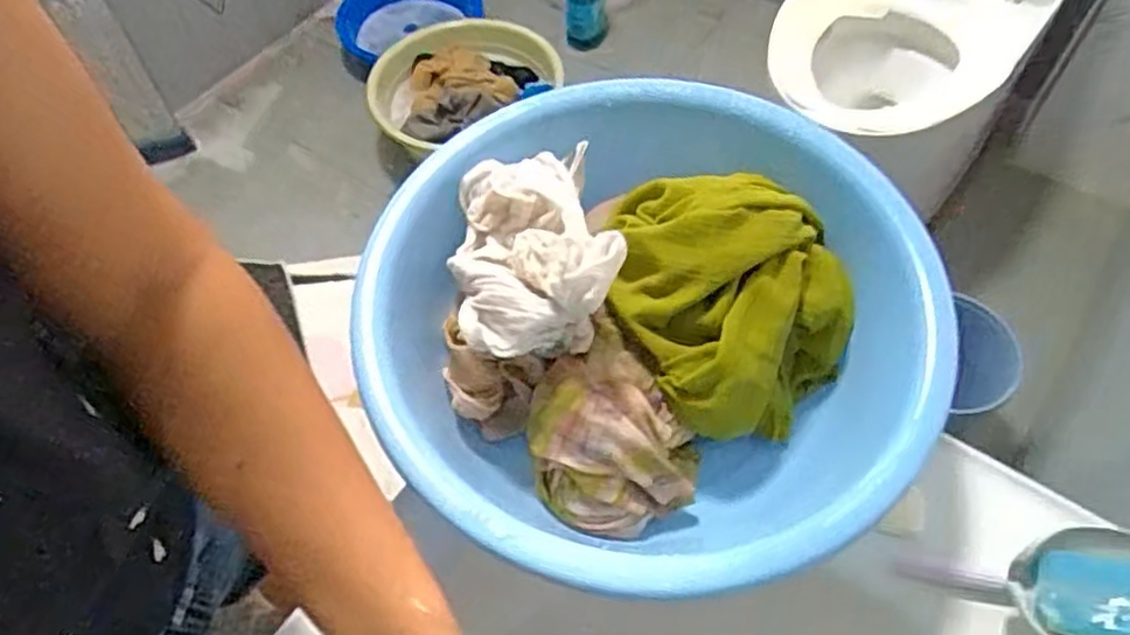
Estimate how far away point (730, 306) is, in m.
0.477
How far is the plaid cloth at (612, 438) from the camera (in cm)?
50.0
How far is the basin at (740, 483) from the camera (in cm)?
50.6
